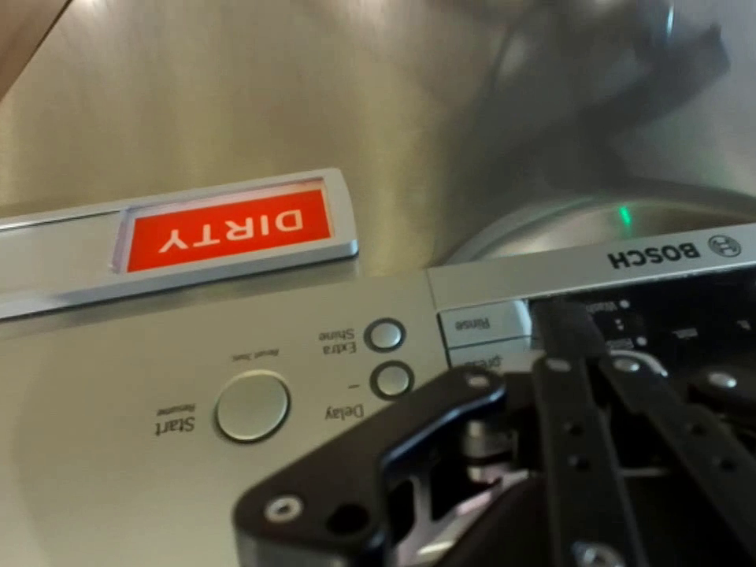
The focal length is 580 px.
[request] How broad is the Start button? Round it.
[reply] Roughly 2 cm.
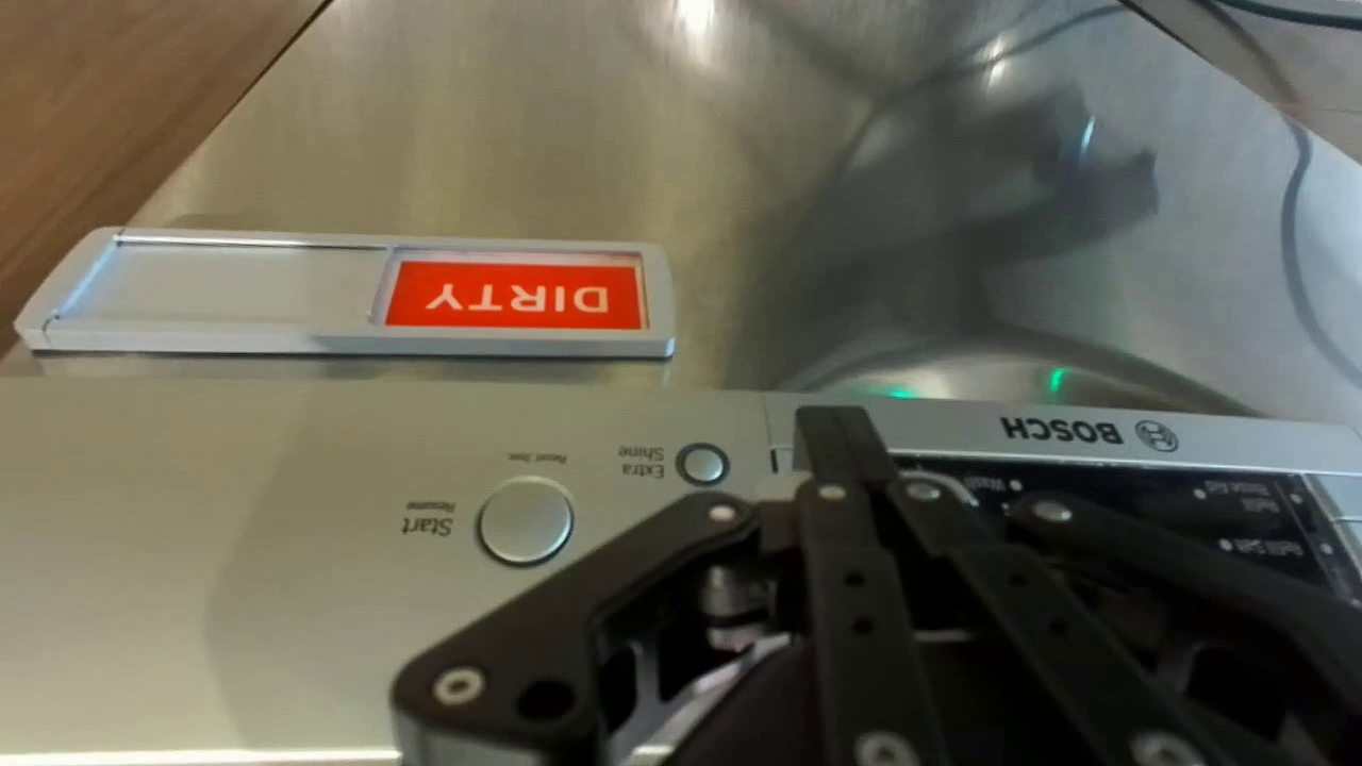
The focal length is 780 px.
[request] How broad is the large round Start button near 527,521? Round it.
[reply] Roughly 2 cm.
